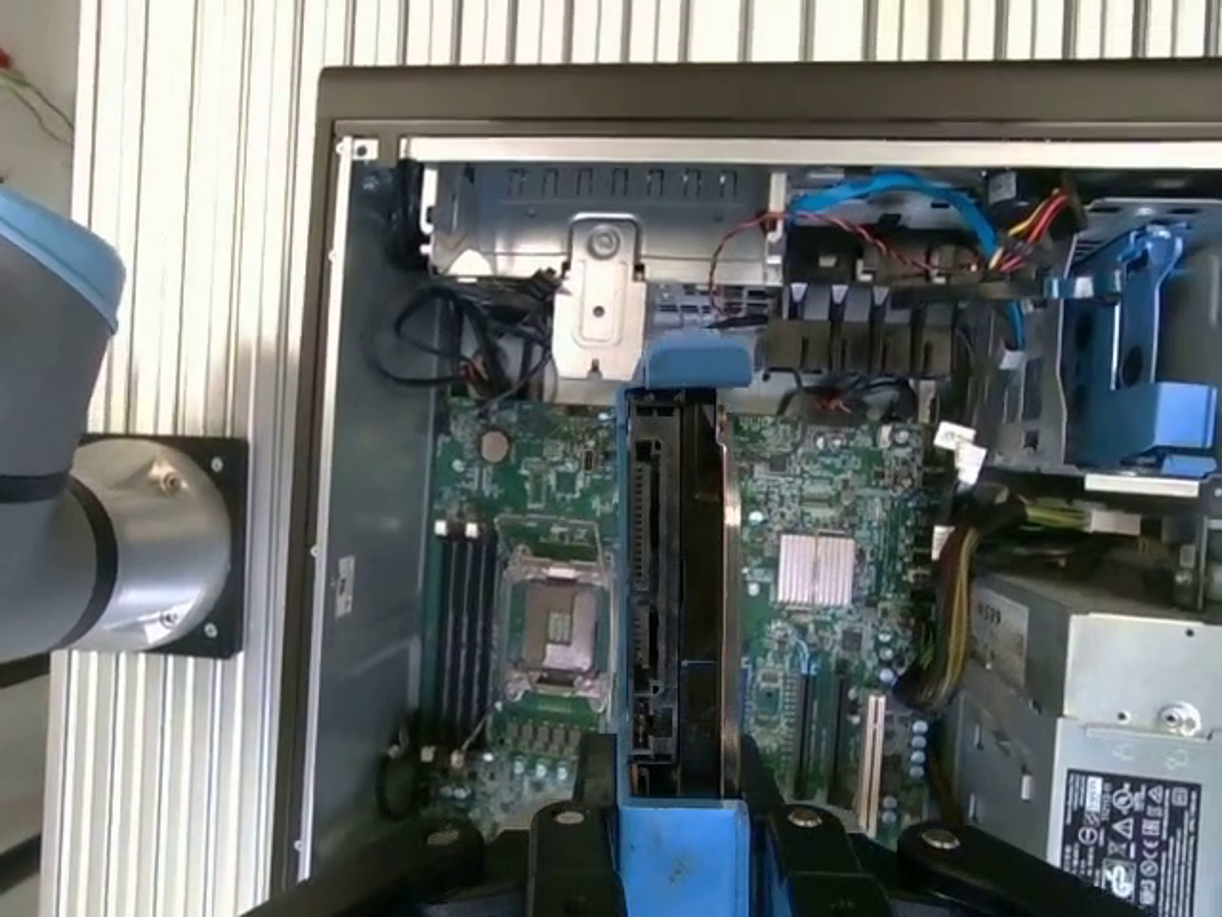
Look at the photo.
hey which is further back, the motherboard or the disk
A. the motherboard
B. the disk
A.
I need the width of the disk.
14 mm
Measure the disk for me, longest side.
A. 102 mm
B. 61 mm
B.
